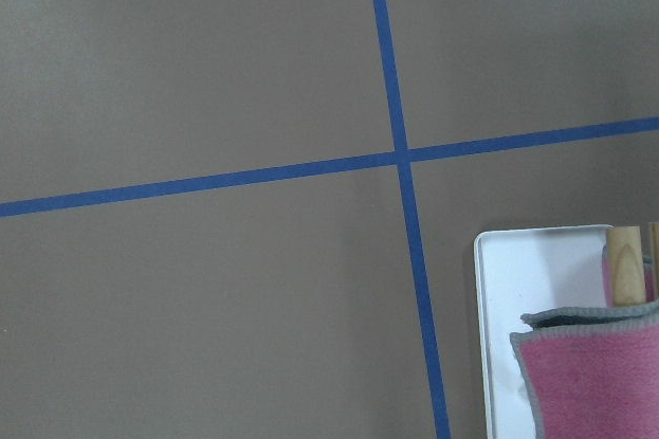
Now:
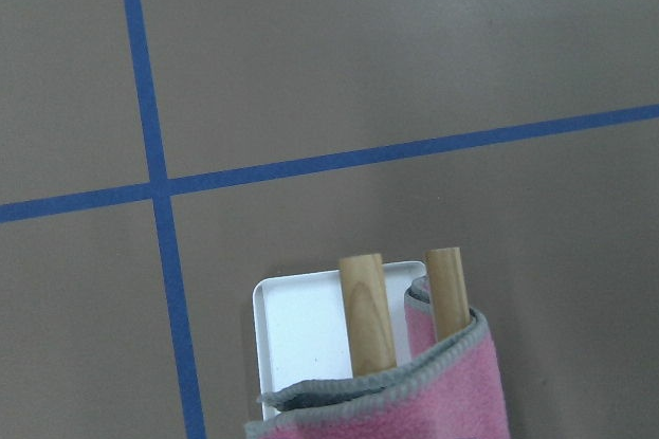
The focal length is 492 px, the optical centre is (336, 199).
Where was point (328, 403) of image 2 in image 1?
[596, 324]
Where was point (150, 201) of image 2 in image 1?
[395, 166]
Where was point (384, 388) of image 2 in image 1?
[642, 315]
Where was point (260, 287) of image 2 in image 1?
[480, 238]
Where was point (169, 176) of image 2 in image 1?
[409, 146]
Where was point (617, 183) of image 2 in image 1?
out of view
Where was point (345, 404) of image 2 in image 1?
[614, 323]
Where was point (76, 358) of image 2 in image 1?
[345, 279]
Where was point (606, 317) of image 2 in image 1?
out of view
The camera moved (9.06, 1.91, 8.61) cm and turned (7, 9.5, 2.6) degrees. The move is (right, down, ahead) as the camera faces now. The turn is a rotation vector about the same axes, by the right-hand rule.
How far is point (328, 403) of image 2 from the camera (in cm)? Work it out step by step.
Match in image 1: (596, 324)
Lens distortion: small
Corrected for the turn = (596, 324) rotated by (-7, -9.5, -2.6) degrees = (513, 369)
Parallax in x = 513 - 328 = 185 px
Pixels from centre = 513 - 336 = 177 px
Depth = (focal length · move right - pixels from centre · move ahead) / parallax = (492 · 9.06 - 177 · 8.61) / 185 = (4457.52 - 1523.97) / 185 = 2933.55 / 185 = 15.9 cm
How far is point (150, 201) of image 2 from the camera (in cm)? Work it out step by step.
Match in image 1: (395, 166)
Lens distortion: small
Corrected for the turn = (395, 166) rotated by (-7, -9.5, -2.6) degrees = (313, 226)
Parallax in x = 313 - 150 = 163 px
Pixels from centre = 313 - 336 = -23 px
Depth = (focal length · move right - pixels from centre · move ahead) / parallax = (492 · 9.06 - (-23) · 8.61) / 163 = (4457.52 - (-198.03)) / 163 = 4655.55 / 163 = 28.6 cm
